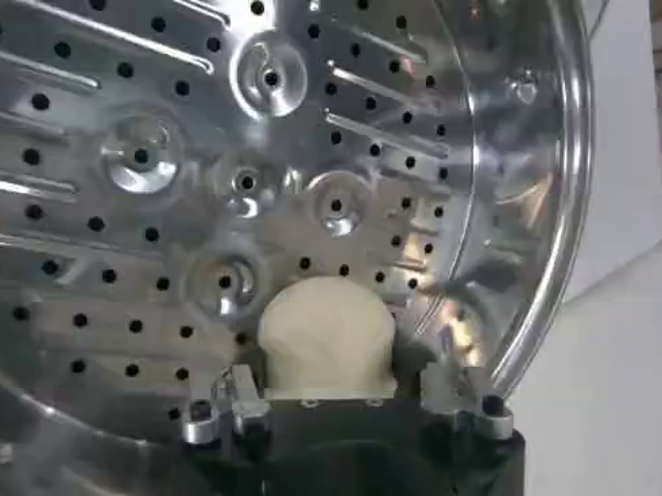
deeper of the perforated steel tray seen at (132,175) and pixel (627,415) = pixel (627,415)
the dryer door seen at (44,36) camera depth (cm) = Not found
viewer distance to the bun seen at (325,334) (cm) = 19
